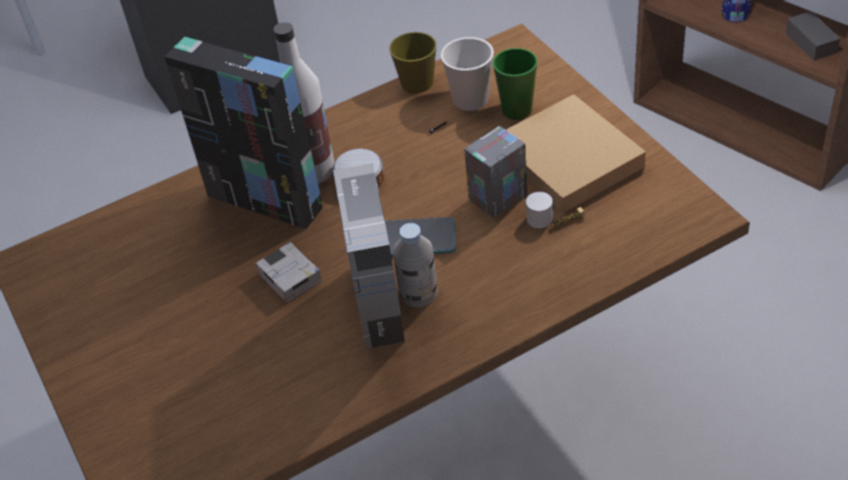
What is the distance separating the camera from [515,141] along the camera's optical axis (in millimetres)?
1892

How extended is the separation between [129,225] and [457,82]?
616 mm

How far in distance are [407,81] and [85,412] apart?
0.826 meters

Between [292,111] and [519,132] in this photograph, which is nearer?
[292,111]

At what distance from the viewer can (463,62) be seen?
7.006 feet

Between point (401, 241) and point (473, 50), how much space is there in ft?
1.687

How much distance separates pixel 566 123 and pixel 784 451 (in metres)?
0.856

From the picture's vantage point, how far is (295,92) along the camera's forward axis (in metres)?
1.801

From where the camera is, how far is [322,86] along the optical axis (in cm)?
329.4

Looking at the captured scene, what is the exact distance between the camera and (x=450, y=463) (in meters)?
2.420

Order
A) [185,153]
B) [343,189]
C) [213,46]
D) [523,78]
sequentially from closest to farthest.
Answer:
[343,189], [213,46], [523,78], [185,153]

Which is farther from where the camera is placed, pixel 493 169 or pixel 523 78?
pixel 523 78

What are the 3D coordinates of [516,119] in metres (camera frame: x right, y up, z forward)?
(0.164, 0.214, 2.101)

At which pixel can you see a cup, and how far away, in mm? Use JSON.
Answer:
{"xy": [468, 71], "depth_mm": 2048}

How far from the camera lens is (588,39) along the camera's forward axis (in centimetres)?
333.3

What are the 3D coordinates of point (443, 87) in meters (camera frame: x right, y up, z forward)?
(0.036, 0.281, 2.181)

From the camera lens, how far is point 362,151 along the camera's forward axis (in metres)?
2.028

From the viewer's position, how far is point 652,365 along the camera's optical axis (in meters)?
2.543
